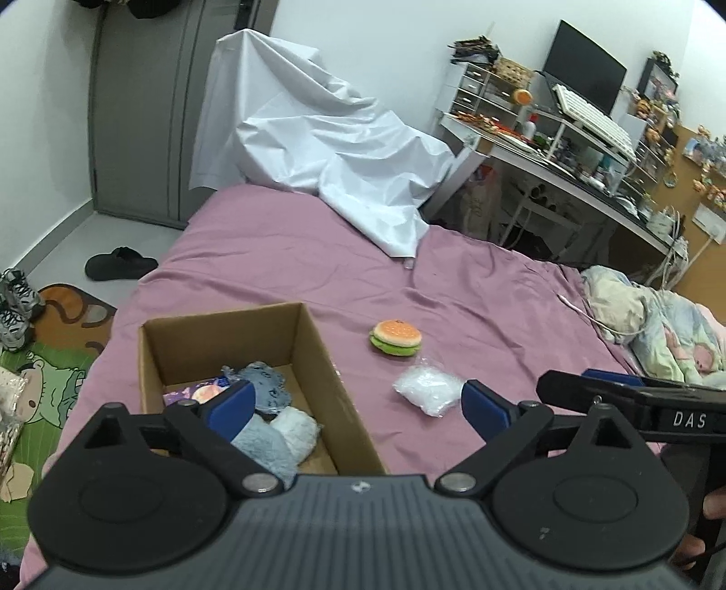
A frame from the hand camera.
farther from lens, the surface at (479,180) or the surface at (379,460) ... surface at (479,180)
the surface at (94,261) camera range (mm) ... 912
the surface at (479,180) distance from the surface at (94,261) (mm) ... 1343
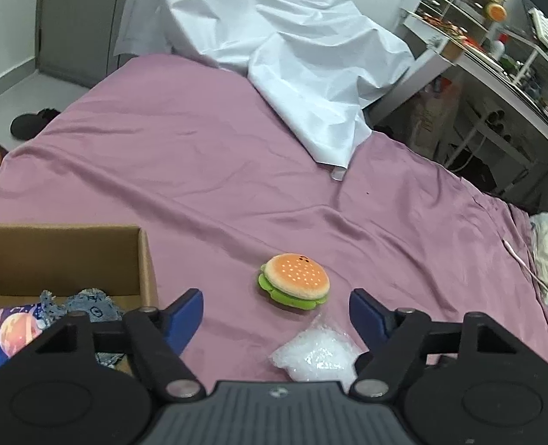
farther from lens, the surface at (404,254) or the surface at (508,71) ... surface at (508,71)
the surface at (58,170) camera range (mm) ... 283
the surface at (58,170) distance from the surface at (404,254) (mm) ... 410
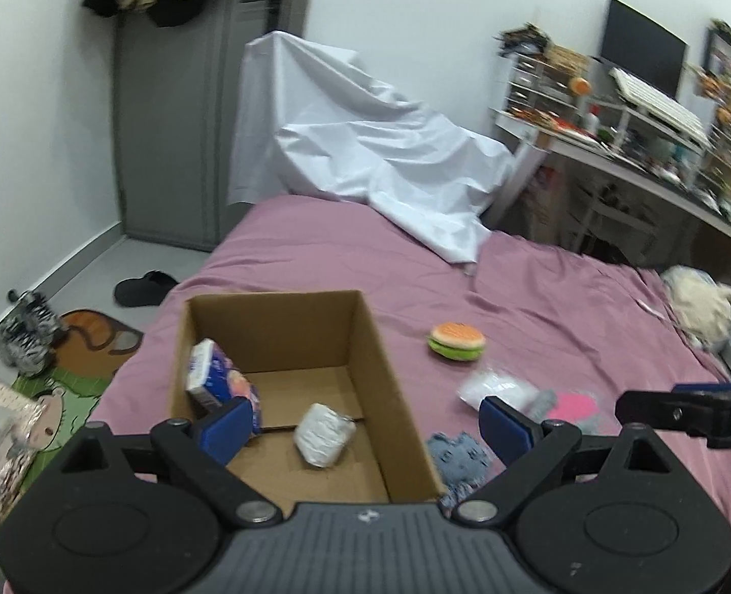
farther from lens, the surface at (504,243) or the surface at (459,86) ... surface at (459,86)
the surface at (522,201) camera range (mm) ... 1021
the surface at (522,201) distance from the surface at (132,140) (mm) ... 1430
